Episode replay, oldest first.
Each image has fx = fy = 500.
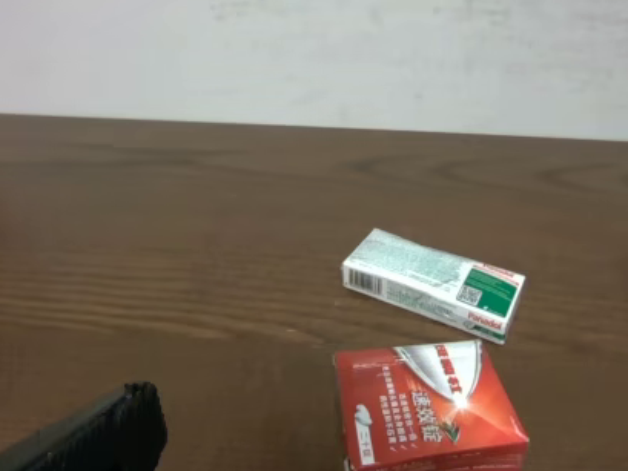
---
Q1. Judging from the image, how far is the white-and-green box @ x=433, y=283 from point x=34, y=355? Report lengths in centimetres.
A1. 25.5

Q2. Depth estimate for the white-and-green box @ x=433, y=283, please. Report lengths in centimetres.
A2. 32.6

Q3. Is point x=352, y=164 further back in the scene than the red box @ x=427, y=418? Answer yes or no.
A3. Yes

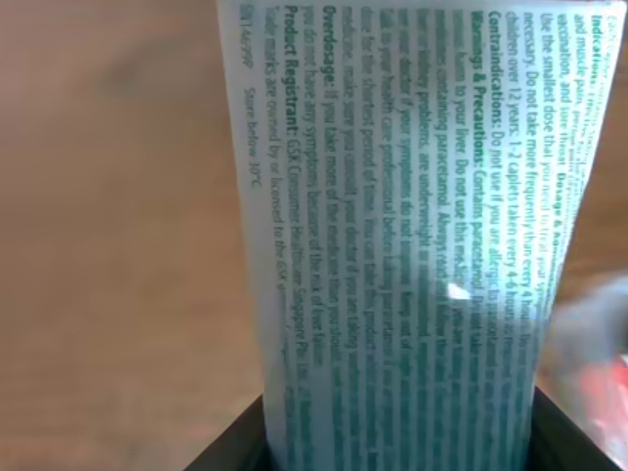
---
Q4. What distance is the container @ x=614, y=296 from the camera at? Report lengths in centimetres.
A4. 32.1

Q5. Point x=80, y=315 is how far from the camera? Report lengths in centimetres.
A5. 34.5

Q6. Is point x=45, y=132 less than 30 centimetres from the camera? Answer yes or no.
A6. No

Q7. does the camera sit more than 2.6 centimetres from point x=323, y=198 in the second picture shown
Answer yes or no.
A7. Yes

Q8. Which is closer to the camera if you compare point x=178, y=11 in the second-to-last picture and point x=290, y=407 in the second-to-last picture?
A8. point x=290, y=407 in the second-to-last picture

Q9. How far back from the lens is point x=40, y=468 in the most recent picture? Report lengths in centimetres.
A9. 32.3

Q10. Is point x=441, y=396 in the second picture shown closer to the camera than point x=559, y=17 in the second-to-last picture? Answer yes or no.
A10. Yes

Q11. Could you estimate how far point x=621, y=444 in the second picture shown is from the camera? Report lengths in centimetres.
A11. 27.0

